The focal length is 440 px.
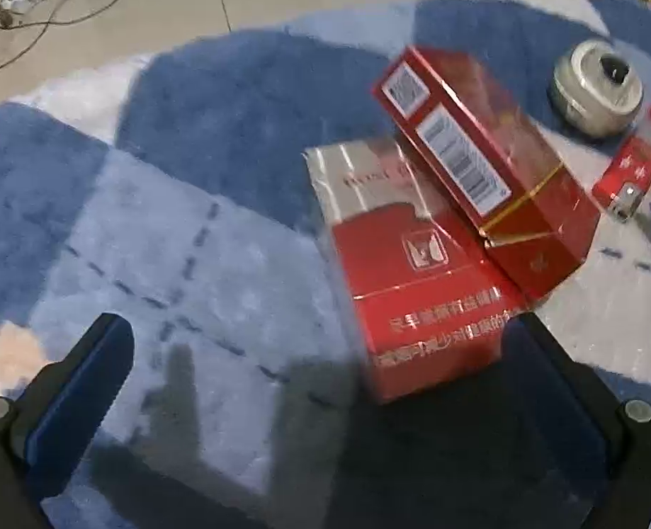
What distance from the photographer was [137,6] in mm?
1005

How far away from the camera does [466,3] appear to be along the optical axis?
20.5cm

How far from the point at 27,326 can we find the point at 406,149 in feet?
0.52

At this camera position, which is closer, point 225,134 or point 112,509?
point 112,509

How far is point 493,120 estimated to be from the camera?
11.6 centimetres

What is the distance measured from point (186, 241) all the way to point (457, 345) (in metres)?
0.10

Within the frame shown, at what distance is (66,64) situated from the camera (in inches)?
35.49

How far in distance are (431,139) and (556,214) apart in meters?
0.04

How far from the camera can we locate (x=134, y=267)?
0.495 feet

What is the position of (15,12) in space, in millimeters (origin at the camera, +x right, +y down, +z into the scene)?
(-1044, -793, 992)

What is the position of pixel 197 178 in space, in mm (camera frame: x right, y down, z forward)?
(-51, -33, 165)

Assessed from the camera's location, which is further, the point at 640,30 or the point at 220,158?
the point at 640,30

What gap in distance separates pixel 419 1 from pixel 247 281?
0.589ft

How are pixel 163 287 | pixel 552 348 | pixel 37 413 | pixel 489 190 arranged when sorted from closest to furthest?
pixel 37 413, pixel 552 348, pixel 489 190, pixel 163 287

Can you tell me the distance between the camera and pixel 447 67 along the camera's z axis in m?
0.12

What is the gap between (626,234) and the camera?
0.15m

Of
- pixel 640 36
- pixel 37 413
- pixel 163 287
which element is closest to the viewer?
pixel 37 413

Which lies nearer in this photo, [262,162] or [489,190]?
[489,190]

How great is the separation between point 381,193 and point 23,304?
0.14 m

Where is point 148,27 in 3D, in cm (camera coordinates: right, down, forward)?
(-47.4, -61.3, 96.3)

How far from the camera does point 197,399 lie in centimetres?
13.6

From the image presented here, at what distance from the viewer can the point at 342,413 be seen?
135mm

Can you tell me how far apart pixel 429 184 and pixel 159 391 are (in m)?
0.11
